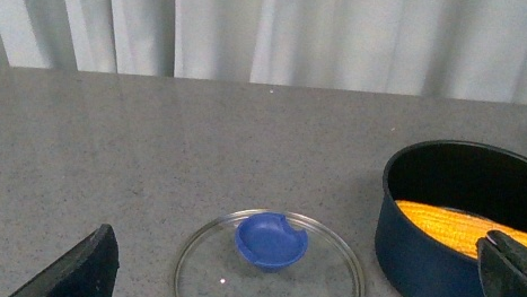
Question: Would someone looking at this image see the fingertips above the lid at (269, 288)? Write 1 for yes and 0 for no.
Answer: 1.

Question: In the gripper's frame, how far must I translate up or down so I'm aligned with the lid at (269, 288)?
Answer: Down by 233 mm.

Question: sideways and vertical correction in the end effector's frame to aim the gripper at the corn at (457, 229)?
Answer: Right by 180 mm / down by 200 mm.

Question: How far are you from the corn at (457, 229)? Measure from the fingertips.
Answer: Approximately 362 mm.

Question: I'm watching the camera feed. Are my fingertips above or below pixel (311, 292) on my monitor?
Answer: Above.

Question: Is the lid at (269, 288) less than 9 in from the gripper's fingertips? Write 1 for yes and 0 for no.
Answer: 0

